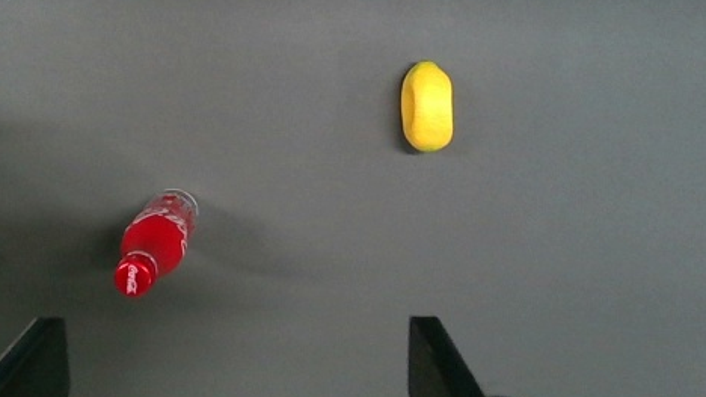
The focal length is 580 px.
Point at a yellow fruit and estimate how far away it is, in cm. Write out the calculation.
Pixel: (427, 86)
Opposite edges: (426, 62), (426, 151)
Span in the image = 151 − 62 = 89 px
Real span ≈ 8.6 cm
Distance from the camera = focal length × real span ÷ span in the image = 580 × 8.6 ÷ 89 = 56.0 cm
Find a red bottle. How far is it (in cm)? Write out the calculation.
Pixel: (156, 237)
Opposite edges: (131, 222), (178, 262)
Span in the image = √((178 − 131)² + (262 − 222)²) = 62 px
Real span ≈ 5.1 cm
Distance from the camera = focal length × real span ÷ span in the image = 580 × 5.1 ÷ 62 = 47.7 cm
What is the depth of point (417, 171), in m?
0.60
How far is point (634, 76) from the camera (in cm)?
59.0
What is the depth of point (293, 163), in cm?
59.4
